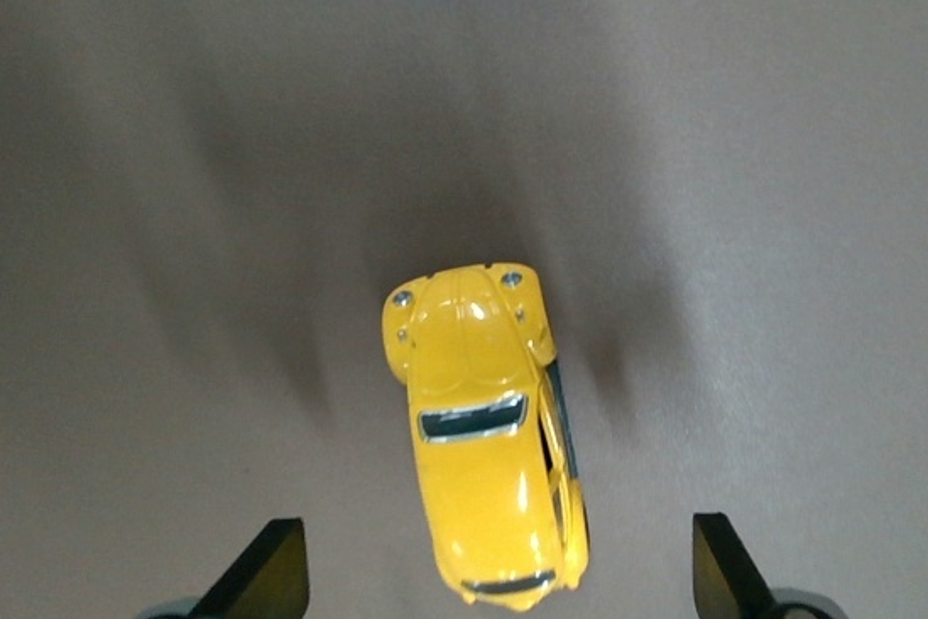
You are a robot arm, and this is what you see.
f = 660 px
(1) Is the car seen at column 484, row 435 positioned less than 10 mm from the arm's fingertips?
Solution: no
